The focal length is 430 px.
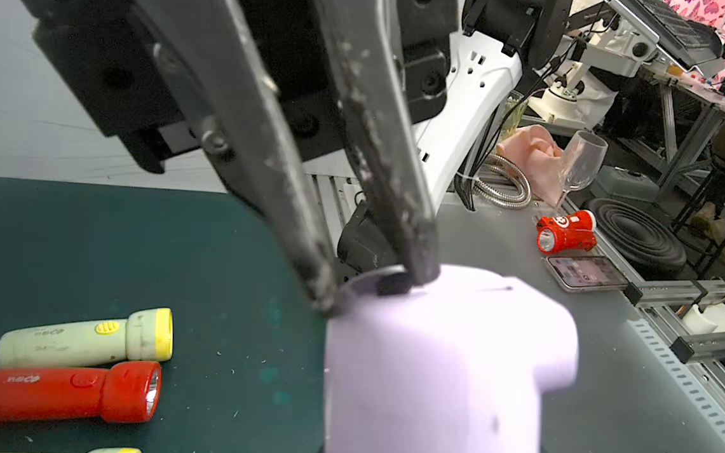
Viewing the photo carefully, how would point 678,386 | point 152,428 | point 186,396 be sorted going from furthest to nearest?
point 678,386 > point 186,396 > point 152,428

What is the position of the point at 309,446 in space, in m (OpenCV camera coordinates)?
(-0.045, 0.187, 0.401)

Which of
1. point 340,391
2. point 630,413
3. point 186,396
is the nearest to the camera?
point 340,391

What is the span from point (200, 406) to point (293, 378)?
8.5 cm

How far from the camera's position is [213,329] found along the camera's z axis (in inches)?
18.97

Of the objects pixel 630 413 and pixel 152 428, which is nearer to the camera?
pixel 152 428

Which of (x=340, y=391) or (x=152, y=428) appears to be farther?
(x=152, y=428)

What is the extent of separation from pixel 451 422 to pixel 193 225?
58.9 centimetres

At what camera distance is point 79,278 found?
0.504 m

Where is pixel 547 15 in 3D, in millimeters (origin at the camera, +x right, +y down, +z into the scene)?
(164, -175, 355)

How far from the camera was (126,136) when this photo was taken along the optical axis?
13.1 cm

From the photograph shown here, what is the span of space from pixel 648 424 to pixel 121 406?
0.554m

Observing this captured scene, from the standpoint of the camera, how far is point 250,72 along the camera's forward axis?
72 millimetres

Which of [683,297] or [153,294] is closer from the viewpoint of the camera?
[153,294]

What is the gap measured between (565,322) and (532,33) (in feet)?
1.199

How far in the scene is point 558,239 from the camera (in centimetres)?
69.5

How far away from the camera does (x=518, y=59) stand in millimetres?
380

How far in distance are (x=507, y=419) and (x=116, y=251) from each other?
0.565 meters

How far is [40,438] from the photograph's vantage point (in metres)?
0.378

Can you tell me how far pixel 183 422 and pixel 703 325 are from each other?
75.1 cm

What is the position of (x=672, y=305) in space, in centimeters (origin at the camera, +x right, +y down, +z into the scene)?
(54.0, 12.8, 67.0)

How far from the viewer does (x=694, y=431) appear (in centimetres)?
48.0

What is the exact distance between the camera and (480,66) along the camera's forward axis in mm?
390
